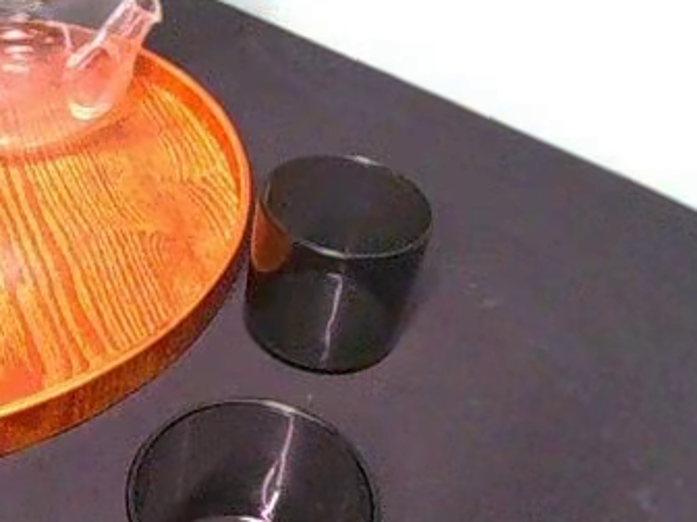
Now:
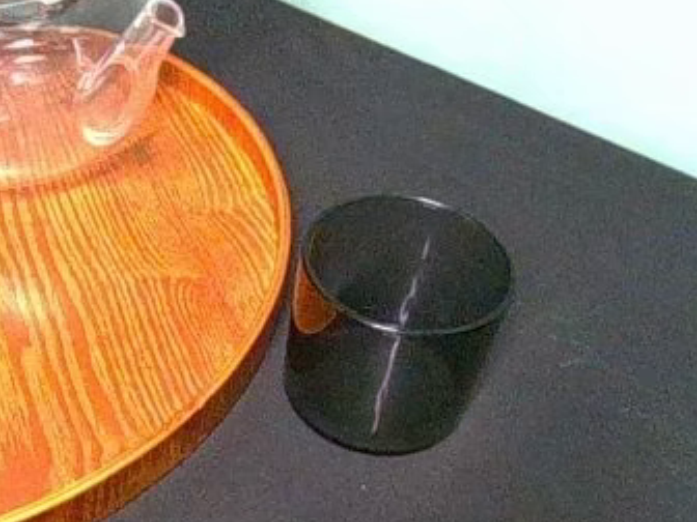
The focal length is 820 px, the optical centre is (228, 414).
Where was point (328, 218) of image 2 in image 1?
[281, 169]
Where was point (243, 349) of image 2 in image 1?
[209, 285]
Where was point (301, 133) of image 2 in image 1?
[260, 120]
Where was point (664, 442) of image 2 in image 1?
[562, 367]
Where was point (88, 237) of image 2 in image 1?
[72, 198]
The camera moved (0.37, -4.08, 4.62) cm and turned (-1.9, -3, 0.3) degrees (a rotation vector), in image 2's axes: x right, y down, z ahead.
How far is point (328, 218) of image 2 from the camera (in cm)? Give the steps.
Match in image 1: (281, 169)
Lens distortion: small
Corrected for the turn = (281, 169) rotated by (1.9, 3, -0.3) degrees = (324, 137)
Disparity in y = 137 - 218 = -81 px
Pixels from centre = 137 - 414 = -277 px
Depth = (focal length * move down - pixels from centre * move ahead) / disparity = (820 * (-4.08) - (-277) * 4.62) / (-81) = (-3345.6 - (-1279.74)) / (-81) = -2065.86 / (-81) = 25.5 cm
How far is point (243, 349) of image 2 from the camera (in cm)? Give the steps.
Match in image 1: (209, 285)
Lens distortion: small
Corrected for the turn = (209, 285) rotated by (1.9, 3, -0.3) degrees = (251, 257)
Disparity in y = 257 - 349 = -92 px
Pixels from centre = 257 - 414 = -157 px
Depth = (focal length * move down - pixels from centre * move ahead) / disparity = (820 * (-4.08) - (-157) * 4.62) / (-92) = (-3345.6 - (-725.34)) / (-92) = -2620.26 / (-92) = 28.5 cm
